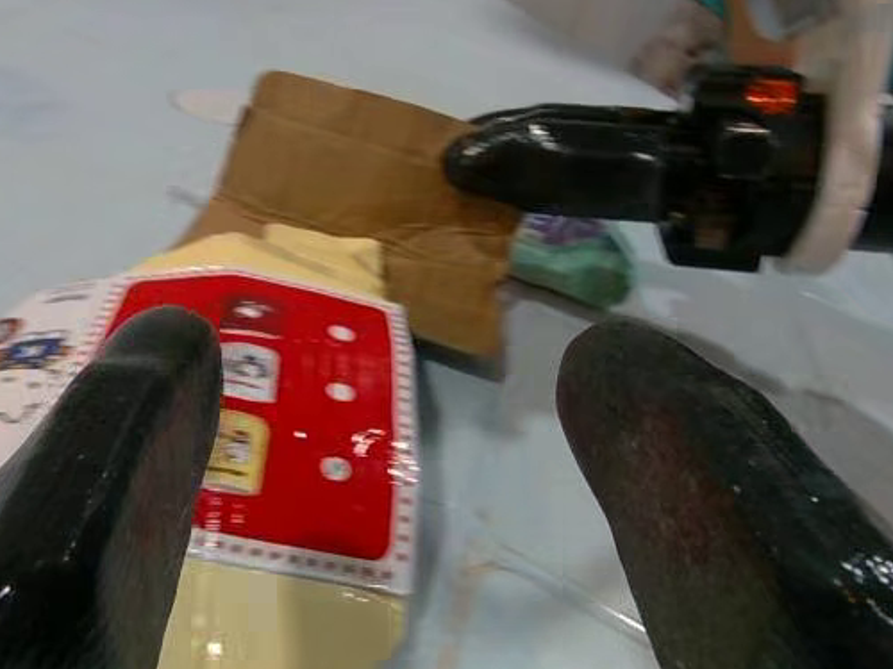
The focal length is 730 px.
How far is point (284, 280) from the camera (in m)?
0.21
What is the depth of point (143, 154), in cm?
31.1
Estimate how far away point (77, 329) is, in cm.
18.7
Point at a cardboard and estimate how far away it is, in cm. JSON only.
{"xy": [331, 159], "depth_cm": 25.9}
